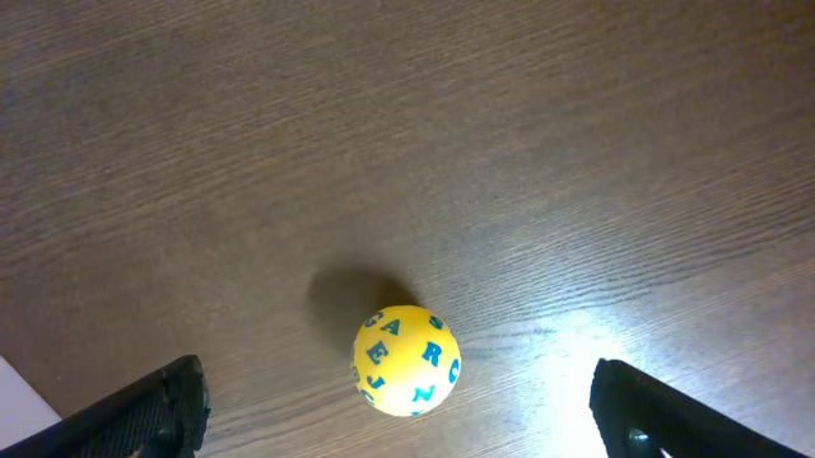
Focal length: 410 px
**How far in front of the tool tip does the yellow ball sit along the gripper's axis, ignoring sideways offset? Reply in plain English.**
The axial distance from the jaws to the yellow ball is 10.5 centimeters.

